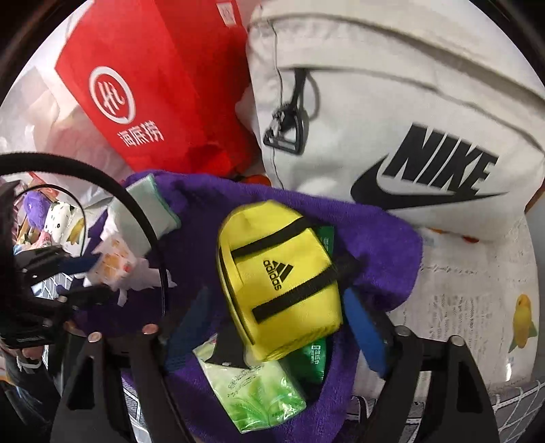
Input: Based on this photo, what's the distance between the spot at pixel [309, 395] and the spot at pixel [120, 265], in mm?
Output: Estimated: 184 millimeters.
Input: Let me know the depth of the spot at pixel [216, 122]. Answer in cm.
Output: Around 17.1 centimeters.
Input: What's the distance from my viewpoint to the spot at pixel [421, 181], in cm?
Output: Estimated at 11.8 centimeters.
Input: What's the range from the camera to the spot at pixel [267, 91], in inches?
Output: About 5.4 inches from the camera.
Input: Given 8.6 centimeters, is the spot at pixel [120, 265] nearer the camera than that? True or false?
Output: false
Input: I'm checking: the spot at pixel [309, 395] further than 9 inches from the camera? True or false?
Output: false
